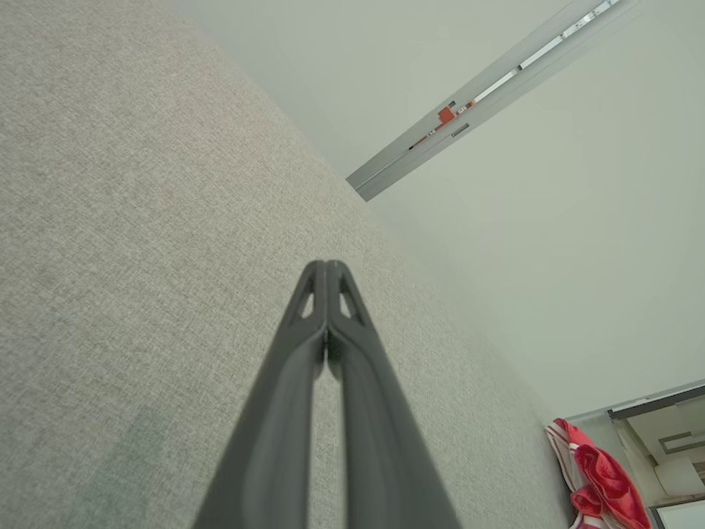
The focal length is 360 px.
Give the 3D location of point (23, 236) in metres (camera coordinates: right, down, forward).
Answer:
(-0.139, -0.012, 0.134)

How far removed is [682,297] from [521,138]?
56.7cm

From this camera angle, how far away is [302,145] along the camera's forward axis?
0.384 m

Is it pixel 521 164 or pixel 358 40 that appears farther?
pixel 521 164

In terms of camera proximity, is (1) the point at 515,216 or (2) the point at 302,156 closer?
(2) the point at 302,156

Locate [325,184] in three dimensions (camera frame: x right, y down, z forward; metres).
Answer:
(-0.028, -0.086, 0.376)

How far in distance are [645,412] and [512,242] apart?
4.067 metres

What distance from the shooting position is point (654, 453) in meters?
3.894

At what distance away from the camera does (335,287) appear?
0.289 ft

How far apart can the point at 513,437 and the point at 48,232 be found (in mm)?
479

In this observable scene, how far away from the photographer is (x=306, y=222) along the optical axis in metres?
0.304

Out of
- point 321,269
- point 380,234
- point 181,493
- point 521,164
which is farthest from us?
point 521,164

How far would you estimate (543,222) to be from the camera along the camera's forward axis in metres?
0.787

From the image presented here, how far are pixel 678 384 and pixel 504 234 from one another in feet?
2.323

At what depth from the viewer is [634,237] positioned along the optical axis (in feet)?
2.589

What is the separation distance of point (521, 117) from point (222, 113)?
579 mm

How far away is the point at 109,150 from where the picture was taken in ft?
0.608

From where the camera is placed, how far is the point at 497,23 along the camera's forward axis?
58.2cm

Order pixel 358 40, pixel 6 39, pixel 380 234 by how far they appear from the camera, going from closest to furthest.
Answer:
pixel 6 39 < pixel 380 234 < pixel 358 40

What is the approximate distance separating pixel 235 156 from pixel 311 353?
9.42 inches

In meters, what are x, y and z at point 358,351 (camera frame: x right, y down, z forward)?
(0.001, 0.017, 0.071)

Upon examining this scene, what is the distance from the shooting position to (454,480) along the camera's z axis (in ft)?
0.965
